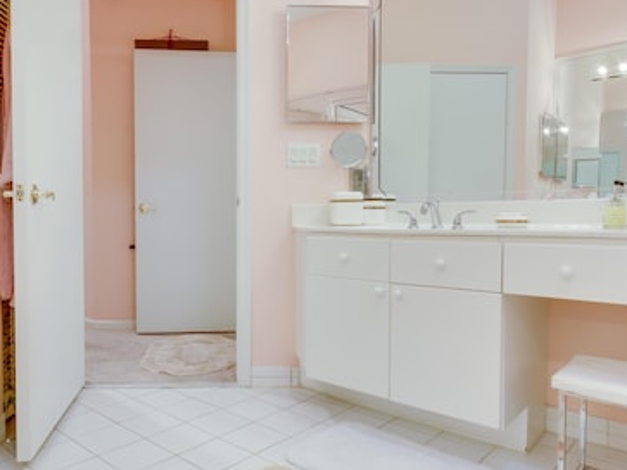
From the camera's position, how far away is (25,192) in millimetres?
1419

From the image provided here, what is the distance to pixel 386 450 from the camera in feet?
5.90

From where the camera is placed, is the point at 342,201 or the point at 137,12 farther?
the point at 137,12

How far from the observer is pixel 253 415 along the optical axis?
2043mm

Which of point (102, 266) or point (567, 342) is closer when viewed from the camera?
point (567, 342)

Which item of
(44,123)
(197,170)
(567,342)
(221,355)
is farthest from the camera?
(197,170)

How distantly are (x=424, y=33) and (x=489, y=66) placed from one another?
1.12 feet

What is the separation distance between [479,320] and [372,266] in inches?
16.3

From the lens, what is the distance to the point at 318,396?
7.53 ft

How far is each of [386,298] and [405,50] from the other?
1178 millimetres

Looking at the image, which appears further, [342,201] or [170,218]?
[170,218]

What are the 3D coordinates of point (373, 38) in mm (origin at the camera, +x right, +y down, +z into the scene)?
(271, -936, 2348)

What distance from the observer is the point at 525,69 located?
6.60 feet

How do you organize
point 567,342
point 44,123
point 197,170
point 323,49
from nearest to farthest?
point 44,123, point 567,342, point 323,49, point 197,170

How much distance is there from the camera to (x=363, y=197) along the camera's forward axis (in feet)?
7.54

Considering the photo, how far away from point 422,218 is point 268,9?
124 centimetres

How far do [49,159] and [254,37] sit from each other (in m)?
1.17

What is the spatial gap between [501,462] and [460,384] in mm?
348

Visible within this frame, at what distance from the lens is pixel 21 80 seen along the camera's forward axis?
141cm

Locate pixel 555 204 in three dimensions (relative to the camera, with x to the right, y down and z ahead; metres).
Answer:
(0.88, -0.11, 1.93)

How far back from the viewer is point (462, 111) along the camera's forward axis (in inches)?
84.9

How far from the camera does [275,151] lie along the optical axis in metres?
2.35

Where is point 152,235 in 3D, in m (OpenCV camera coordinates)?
(-1.16, 0.01, 3.33)
